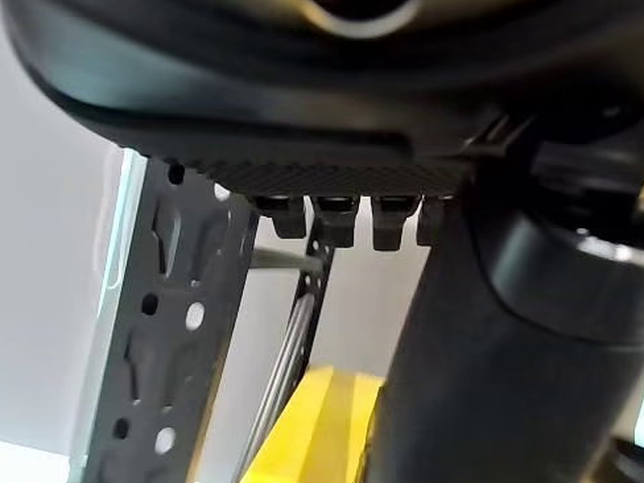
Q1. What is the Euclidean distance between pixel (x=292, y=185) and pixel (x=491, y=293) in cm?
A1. 5 cm.

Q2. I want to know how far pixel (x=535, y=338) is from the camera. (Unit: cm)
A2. 6 cm.

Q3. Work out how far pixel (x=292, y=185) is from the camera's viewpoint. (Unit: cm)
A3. 9 cm.

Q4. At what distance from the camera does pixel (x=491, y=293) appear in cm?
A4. 6 cm.

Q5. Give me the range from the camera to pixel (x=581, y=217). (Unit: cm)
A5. 5 cm.

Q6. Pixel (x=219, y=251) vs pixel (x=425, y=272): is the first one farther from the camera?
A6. Yes.

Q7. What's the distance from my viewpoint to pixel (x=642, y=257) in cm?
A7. 5 cm.

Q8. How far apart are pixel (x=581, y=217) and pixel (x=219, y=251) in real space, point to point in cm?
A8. 20 cm.

